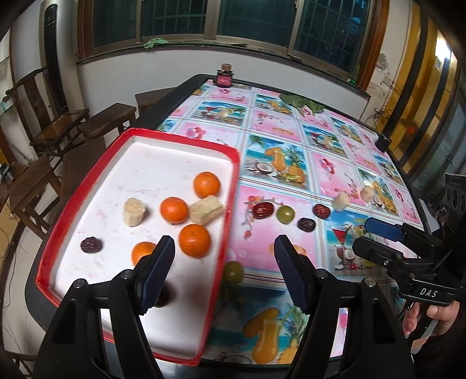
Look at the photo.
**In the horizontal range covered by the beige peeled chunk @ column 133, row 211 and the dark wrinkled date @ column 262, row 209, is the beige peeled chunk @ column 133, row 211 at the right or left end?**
left

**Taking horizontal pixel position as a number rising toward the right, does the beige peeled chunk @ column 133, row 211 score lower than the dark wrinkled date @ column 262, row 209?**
yes

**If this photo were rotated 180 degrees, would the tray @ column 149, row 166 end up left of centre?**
no

